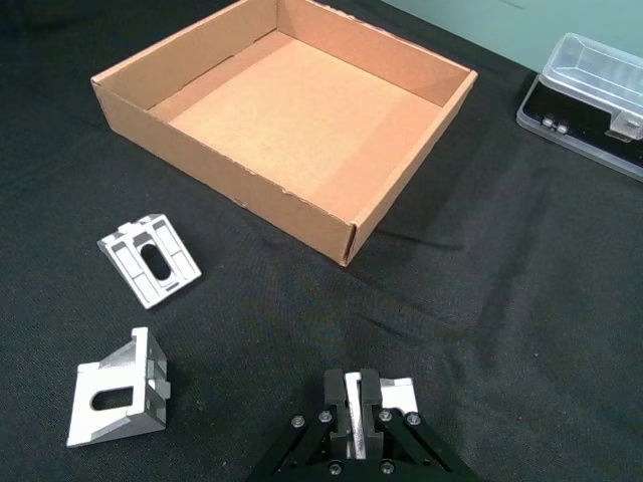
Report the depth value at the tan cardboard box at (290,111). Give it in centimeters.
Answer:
around 31.8 cm
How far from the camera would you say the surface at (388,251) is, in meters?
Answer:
around 0.256 m
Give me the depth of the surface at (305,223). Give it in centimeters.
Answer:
around 23.5 cm
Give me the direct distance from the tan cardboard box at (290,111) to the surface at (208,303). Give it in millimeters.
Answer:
around 174 mm
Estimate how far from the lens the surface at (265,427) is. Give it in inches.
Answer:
around 7.4 in
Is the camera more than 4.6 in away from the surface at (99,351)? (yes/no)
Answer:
yes
